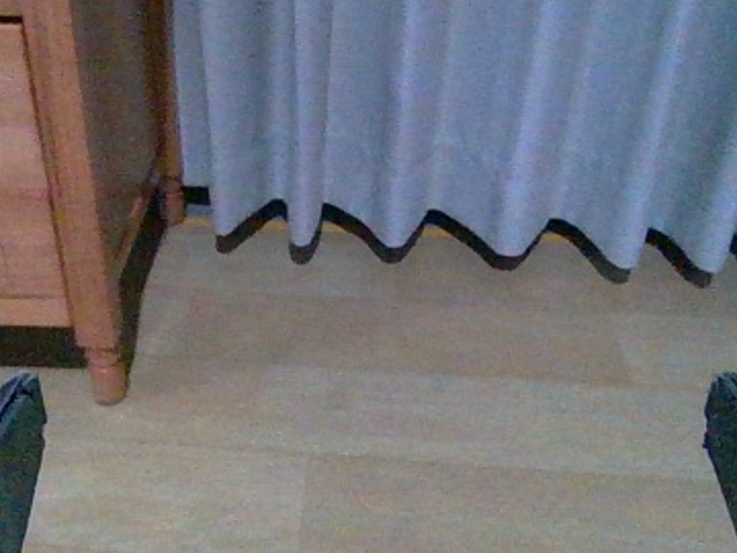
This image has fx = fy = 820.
**Question:** In this picture, how far from the camera is the surface at column 658, row 46?
**Answer:** approximately 833 mm

**Question:** I need to know: is the surface at column 551, row 295 over 600 mm from the camera?
**Answer:** yes

**Question:** Report the depth value at the surface at column 238, row 361.
**Answer:** approximately 916 mm

**Question:** From where this photo was taken, how far away is the surface at column 416, row 123?
**Answer:** approximately 917 mm

**Question:** Camera-to-surface at column 273, row 527 range?
**Answer:** approximately 736 mm

**Question:** How far apart are the surface at column 574, row 87 and the surface at column 238, row 361 in real space, point to point?
**Answer:** approximately 478 mm

**Question:** Please identify which of the surface at column 271, row 267 and the surface at column 574, row 87 is nearest the camera.
**Answer:** the surface at column 574, row 87

**Question:** For the log: distance between the surface at column 658, row 46 and the surface at column 271, row 267?
**Answer:** approximately 536 mm

